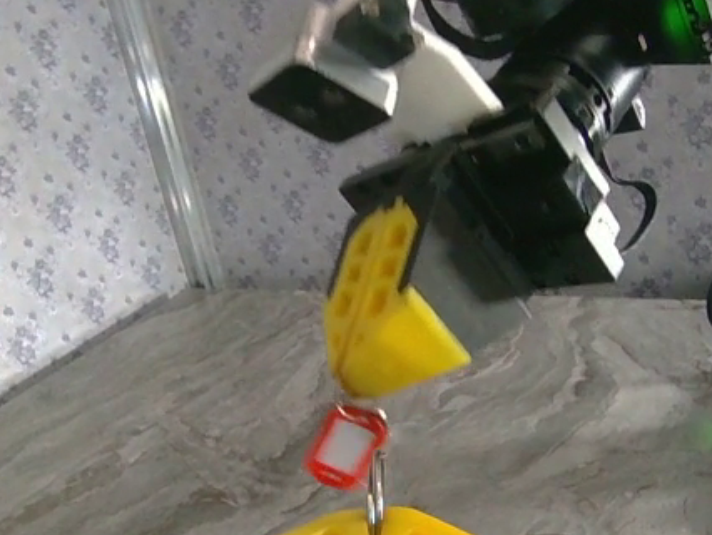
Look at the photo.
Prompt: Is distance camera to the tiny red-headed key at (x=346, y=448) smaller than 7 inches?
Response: no

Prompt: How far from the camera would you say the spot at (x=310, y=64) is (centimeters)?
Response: Its depth is about 21 centimeters.

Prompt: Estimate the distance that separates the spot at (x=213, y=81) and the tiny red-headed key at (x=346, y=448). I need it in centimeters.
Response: That's roughly 82 centimeters.

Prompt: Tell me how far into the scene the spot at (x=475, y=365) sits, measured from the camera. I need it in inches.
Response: About 24 inches from the camera.

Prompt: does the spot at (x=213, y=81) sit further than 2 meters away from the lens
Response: no

